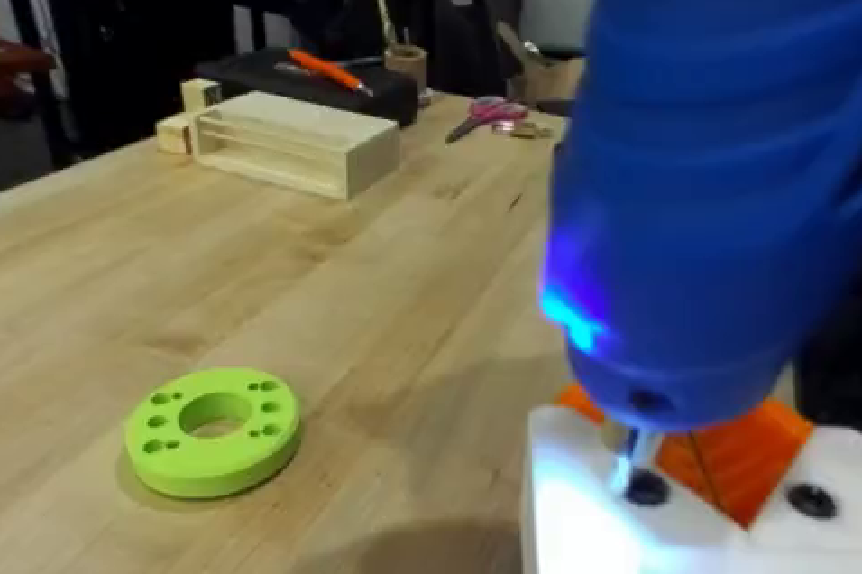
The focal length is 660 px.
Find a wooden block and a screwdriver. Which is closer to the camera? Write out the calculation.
Wooden block: at (296, 143), depth ≈ 66.2 cm
Screwdriver: at (718, 197), depth ≈ 7.5 cm
Comparison: 7.5 < 66.2
Answer: screwdriver
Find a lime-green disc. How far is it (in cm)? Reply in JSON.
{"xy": [211, 430], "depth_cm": 37.2}
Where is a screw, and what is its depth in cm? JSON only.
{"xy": [642, 491], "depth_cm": 11.7}
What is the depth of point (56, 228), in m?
0.555
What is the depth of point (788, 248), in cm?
7.8
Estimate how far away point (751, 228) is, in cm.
7.6
